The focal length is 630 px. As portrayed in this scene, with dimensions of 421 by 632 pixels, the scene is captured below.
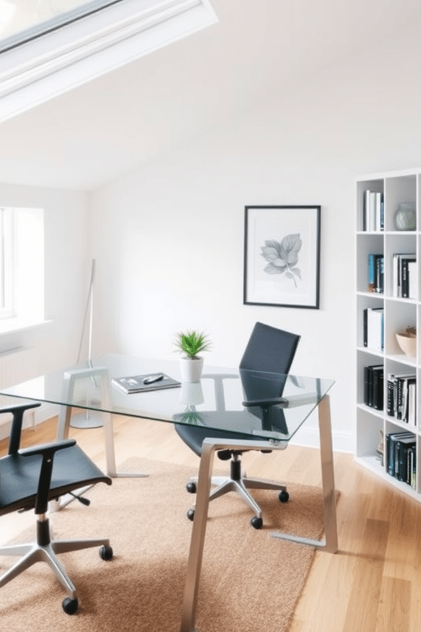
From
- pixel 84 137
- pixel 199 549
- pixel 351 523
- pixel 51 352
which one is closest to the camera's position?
pixel 199 549

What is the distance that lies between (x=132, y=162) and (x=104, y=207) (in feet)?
1.78

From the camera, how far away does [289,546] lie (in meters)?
3.29

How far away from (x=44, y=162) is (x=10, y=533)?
8.00ft

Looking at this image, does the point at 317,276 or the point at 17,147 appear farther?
the point at 317,276

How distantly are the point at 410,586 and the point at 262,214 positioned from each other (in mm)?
2814

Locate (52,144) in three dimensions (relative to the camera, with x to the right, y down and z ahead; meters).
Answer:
(-1.05, -1.14, 4.11)

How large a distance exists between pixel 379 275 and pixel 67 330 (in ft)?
8.97

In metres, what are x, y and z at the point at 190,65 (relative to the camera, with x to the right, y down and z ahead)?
(-0.12, -1.51, 3.72)

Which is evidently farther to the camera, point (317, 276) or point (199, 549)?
point (317, 276)

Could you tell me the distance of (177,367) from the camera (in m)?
3.67

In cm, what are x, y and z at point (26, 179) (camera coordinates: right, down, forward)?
(-137, -102, 463)

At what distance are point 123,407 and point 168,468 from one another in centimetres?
152

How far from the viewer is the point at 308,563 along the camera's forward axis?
313 cm

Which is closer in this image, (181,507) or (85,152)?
(181,507)

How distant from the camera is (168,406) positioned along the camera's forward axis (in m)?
2.95

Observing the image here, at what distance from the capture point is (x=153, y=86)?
383 centimetres

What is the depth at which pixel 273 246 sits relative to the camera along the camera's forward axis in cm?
488

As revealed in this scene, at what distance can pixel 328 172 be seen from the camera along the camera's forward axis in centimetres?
465

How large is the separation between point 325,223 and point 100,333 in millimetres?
2246

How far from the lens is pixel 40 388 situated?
326cm

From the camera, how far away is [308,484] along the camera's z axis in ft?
13.5

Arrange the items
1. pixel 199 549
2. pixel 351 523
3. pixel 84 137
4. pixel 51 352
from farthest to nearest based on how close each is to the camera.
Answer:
pixel 51 352 > pixel 84 137 > pixel 351 523 > pixel 199 549
